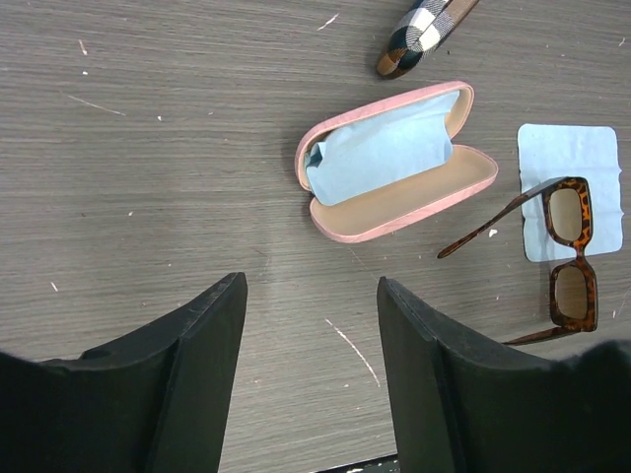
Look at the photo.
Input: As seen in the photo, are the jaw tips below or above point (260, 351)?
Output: The jaw tips appear above point (260, 351) in the photo.
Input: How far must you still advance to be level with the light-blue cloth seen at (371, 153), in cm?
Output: That'd be 17.1 centimetres.
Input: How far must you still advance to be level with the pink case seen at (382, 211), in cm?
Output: That'd be 12.0 centimetres.
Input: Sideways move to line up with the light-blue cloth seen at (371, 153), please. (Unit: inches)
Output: Probably 1.8 inches to the right.
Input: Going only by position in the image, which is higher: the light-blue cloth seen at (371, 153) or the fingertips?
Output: The light-blue cloth seen at (371, 153) is higher in the image.
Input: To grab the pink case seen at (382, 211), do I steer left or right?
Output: Right, judging by the image.
